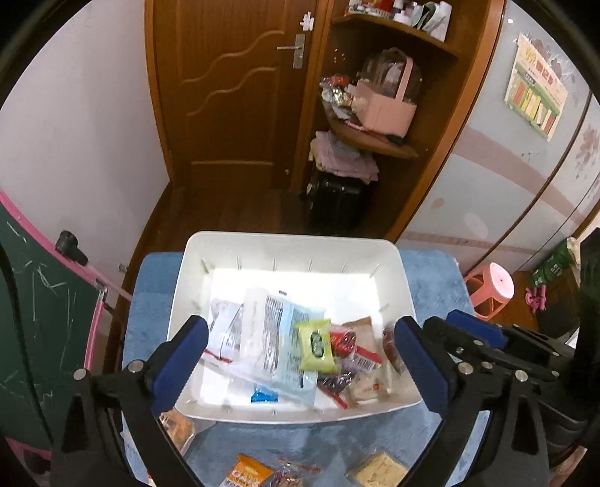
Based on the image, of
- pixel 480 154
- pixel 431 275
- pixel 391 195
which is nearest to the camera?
pixel 431 275

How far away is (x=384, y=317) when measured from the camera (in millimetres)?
352

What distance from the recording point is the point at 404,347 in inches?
3.82

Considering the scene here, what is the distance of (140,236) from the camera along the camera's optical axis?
1.087 metres

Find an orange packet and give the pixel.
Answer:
(248,474)

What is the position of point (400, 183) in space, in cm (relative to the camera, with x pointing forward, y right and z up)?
(79.8, 39.5, 27.0)

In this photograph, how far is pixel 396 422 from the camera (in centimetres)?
26.0

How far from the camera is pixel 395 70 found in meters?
0.514

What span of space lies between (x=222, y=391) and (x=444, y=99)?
879 mm

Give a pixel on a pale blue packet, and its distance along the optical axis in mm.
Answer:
(289, 337), 283 mm

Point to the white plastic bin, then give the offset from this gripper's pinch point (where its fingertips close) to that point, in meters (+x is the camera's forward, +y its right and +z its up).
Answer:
(289, 244), offset (0.210, -0.013, 0.049)

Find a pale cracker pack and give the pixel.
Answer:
(379, 468)

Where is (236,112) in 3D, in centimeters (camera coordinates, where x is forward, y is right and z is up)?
(106.5, -33.9, 77.7)

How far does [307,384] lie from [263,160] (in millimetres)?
1339

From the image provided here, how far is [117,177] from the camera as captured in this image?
79.5cm

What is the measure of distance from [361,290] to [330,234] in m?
0.892

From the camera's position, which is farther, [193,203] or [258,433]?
[193,203]

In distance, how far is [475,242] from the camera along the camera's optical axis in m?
1.000

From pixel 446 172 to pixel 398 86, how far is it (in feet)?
1.118

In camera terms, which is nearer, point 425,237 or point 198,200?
point 425,237

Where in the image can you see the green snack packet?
(315, 347)

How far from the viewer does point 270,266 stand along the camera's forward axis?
1.253 feet
